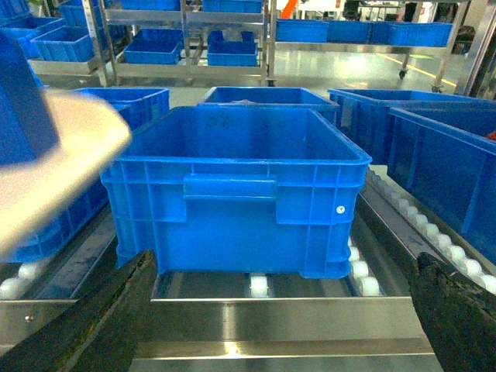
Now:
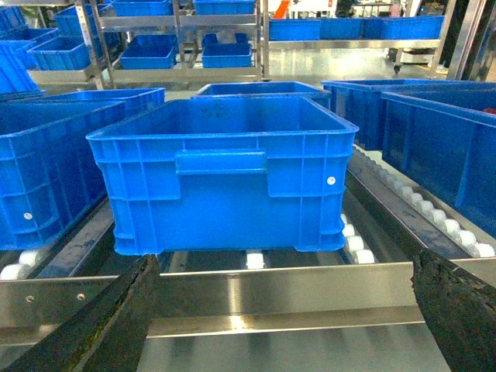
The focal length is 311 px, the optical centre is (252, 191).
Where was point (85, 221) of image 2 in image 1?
[86, 231]
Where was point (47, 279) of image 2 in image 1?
[48, 300]
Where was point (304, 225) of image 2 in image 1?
[310, 252]
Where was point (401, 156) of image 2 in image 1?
[407, 173]
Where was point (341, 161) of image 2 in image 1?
[352, 191]
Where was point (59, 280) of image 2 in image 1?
[60, 302]
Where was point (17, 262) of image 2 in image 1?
[16, 275]
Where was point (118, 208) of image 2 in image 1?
[122, 227]
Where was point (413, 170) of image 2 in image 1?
[419, 189]
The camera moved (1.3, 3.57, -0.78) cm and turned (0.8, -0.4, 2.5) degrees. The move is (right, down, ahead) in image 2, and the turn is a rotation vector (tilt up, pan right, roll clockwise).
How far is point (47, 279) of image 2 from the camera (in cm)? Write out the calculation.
Match in image 1: (48, 300)
Lens distortion: small
Without the rotation = (48, 300) rotated by (-0.8, 0.4, -2.5) degrees = (55, 313)
Disparity in y = 313 − 279 = 34 px
Pixels from centre = 313 − 191 = 122 px
Depth = (focal length × move down − pixels from centre × move ahead) ÷ disparity = (311 × 3.57 − 122 × (-0.78)) ÷ 34 = (1110.27 − (-95.16)) ÷ 34 = 1205.43 ÷ 34 = 35.5 cm
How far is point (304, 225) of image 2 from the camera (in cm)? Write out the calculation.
Match in image 1: (310, 252)
Lens distortion: small
Without the rotation = (310, 252) rotated by (-0.8, 0.4, -2.5) degrees = (315, 254)
Disparity in y = 254 − 225 = 29 px
Pixels from centre = 254 − 191 = 63 px
Depth = (focal length × move down − pixels from centre × move ahead) ÷ disparity = (311 × 3.57 − 63 × (-0.78)) ÷ 29 = (1110.27 − (-49.14)) ÷ 29 = 1159.41 ÷ 29 = 40.0 cm
